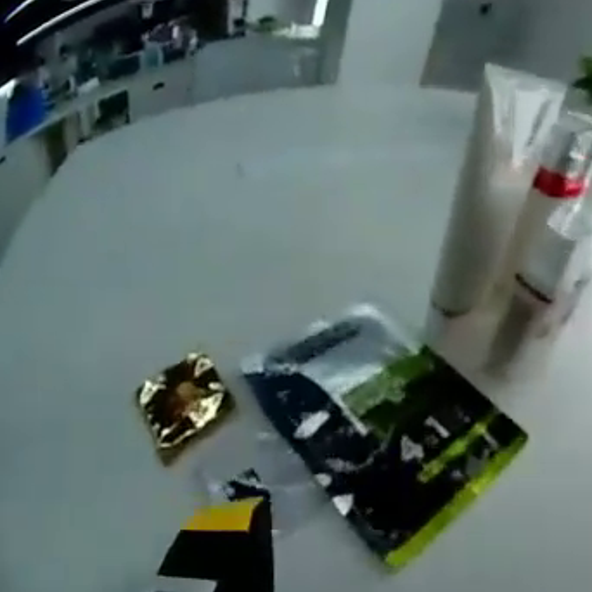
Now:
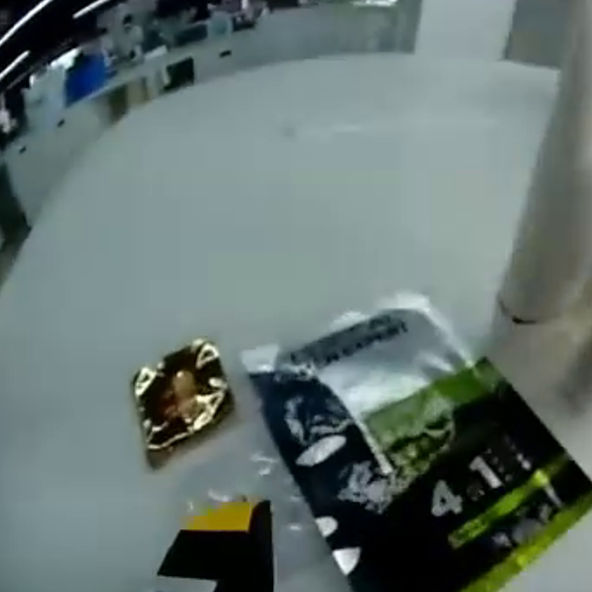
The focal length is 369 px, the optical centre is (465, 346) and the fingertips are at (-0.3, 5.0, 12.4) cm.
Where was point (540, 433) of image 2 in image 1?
[475, 395]
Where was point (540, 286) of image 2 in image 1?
[463, 286]
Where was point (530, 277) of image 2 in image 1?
[454, 281]
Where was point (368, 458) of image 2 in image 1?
[348, 426]
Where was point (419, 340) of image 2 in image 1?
[374, 337]
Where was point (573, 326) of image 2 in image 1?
[491, 312]
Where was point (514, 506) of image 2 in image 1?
[463, 449]
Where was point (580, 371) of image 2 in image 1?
[500, 343]
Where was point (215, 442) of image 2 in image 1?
[221, 432]
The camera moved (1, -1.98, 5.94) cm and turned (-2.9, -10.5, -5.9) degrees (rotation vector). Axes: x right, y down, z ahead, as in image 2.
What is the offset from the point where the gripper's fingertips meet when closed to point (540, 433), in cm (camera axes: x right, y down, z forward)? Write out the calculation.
Same point in image 1: (475, 395)
Lens distortion: small
Without the rotation = (475, 395) rotated by (2.9, 10.5, 5.9) degrees = (539, 381)
Disparity in y = 381 - 433 = -52 px
Pixels from centre = 381 - 346 = 35 px
Depth = (focal length × move down - pixels from centre × move ahead) / disparity = (369 × (-1.98) - 35 × 5.94) / (-52) = (-730.62 - 207.9) / (-52) = -938.52 / (-52) = 18.0 cm
Right of the camera ≈ 3.8 cm
Down from the camera ≈ 4.4 cm
From the fingertips = (right, down, depth) - fingertips = (3.8, 4.4, 18.0) - (-0.3, 5.0, 12.4) = (4.1, -0.6, 5.6) cm
Between the fingers? no
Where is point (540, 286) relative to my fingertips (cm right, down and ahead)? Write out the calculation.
Same point in image 1: (463, 286)
Lens distortion: small
Without the rotation = (463, 286) rotated by (2.9, 10.5, 5.9) degrees = (539, 269)
Disparity in y = 269 - 286 = -17 px
Pixels from centre = 269 - 346 = -77 px
Depth = (focal length × move down - pixels from centre × move ahead) / disparity = (369 × (-1.98) - (-77) × 5.94) / (-17) = (-730.62 - (-457.38)) / (-17) = -273.24 / (-17) = 16.1 cm
Right of the camera ≈ 3.4 cm
Down from the camera ≈ -2.7 cm
From the fingertips = (right, down, depth) - fingertips = (3.4, -2.7, 16.1) - (-0.3, 5.0, 12.4) = (3.7, -7.7, 3.7) cm
Between the fingers? no
